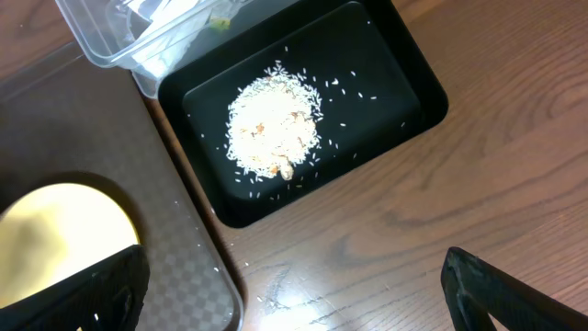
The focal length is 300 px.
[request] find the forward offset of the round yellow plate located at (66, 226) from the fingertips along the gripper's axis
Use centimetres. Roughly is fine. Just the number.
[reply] 22
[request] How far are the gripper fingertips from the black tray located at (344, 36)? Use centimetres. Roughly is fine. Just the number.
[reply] 32
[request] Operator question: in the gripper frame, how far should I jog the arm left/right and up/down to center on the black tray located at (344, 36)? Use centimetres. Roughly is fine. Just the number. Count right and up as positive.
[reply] [6, 6]
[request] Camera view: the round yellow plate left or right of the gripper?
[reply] left
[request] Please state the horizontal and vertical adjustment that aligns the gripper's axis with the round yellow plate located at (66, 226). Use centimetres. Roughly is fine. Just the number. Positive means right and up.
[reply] [-28, -15]
